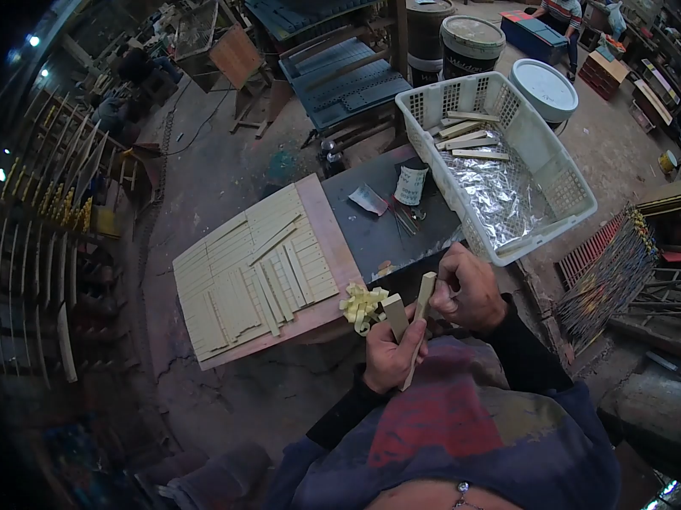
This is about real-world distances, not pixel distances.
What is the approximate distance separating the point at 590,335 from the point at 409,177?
1.526 meters

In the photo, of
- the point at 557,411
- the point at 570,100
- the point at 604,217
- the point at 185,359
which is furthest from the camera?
the point at 185,359

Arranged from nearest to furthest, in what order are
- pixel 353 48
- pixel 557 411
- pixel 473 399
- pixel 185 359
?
pixel 557 411 → pixel 473 399 → pixel 353 48 → pixel 185 359

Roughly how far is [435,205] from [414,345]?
474 mm

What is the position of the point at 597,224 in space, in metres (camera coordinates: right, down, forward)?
(1.722, -0.210, 1.112)

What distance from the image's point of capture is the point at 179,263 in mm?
822

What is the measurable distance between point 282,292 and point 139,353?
107.79 inches

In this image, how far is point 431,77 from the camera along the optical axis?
139.1 centimetres

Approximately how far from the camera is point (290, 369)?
5.117 ft

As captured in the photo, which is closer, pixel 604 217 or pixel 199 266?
pixel 199 266

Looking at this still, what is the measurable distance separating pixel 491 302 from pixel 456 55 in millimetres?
1254

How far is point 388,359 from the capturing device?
28.1 cm

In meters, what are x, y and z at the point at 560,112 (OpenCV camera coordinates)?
(0.856, -0.577, 0.640)

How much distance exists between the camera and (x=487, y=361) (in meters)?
0.418

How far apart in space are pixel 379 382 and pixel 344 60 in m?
1.206

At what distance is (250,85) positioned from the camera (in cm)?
211.4

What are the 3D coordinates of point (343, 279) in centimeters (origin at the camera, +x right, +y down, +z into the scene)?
(0.7, 6.1, 66.2)

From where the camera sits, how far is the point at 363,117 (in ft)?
5.389

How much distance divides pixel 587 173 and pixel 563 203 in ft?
4.930

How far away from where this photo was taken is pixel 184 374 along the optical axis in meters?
1.816

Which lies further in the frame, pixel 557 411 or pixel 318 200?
pixel 318 200

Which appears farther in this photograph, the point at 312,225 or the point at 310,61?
the point at 310,61

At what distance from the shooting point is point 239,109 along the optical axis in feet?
7.161
